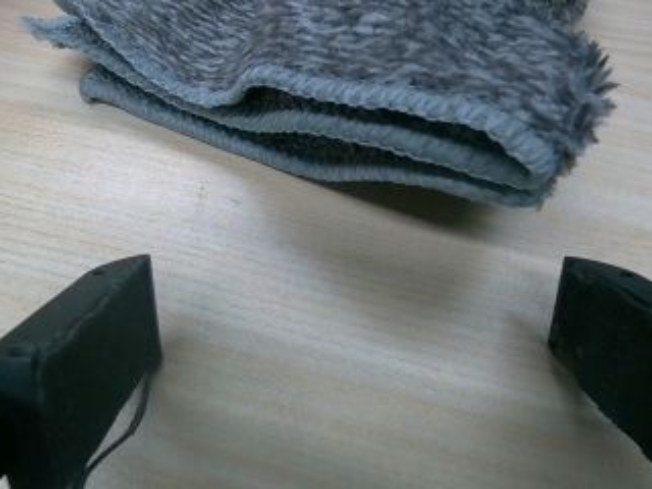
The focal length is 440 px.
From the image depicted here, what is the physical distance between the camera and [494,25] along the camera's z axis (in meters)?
0.088

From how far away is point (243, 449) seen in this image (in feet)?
0.287

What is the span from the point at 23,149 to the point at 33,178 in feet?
0.038

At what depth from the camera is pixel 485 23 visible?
0.088 meters

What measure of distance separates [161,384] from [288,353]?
0.028 meters

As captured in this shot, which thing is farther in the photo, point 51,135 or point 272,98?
point 51,135

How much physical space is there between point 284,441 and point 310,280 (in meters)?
0.036

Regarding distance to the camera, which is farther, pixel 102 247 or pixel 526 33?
pixel 102 247

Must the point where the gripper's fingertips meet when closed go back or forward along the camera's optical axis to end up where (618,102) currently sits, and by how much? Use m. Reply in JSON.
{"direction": "forward", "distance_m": 0.026}

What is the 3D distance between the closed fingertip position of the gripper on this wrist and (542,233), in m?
0.051

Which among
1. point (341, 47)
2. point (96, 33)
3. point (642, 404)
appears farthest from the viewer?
point (96, 33)

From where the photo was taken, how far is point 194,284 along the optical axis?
0.104 metres

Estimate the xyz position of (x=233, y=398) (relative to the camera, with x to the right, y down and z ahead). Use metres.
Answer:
(-0.020, 0.032, 0.092)

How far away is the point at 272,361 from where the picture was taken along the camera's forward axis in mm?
96

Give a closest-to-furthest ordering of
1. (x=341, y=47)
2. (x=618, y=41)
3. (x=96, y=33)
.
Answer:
(x=341, y=47) → (x=96, y=33) → (x=618, y=41)

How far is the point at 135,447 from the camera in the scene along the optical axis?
87 millimetres

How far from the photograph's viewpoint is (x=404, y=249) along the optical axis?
0.363ft

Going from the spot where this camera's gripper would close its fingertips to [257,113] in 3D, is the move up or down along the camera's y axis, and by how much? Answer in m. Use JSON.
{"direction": "up", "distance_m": 0.040}

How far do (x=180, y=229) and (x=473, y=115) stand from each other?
0.243 feet

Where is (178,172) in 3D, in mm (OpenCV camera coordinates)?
(-41, -20, 120)

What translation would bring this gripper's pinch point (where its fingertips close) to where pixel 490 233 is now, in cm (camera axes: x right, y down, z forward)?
(3.6, -1.2, 0.1)

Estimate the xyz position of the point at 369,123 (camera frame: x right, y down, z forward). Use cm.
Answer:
(0.9, -2.5, 9.0)

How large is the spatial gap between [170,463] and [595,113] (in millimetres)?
102

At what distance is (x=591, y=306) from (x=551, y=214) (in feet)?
0.142

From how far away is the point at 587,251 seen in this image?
0.367 feet

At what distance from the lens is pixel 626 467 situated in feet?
0.292

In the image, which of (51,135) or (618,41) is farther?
(618,41)
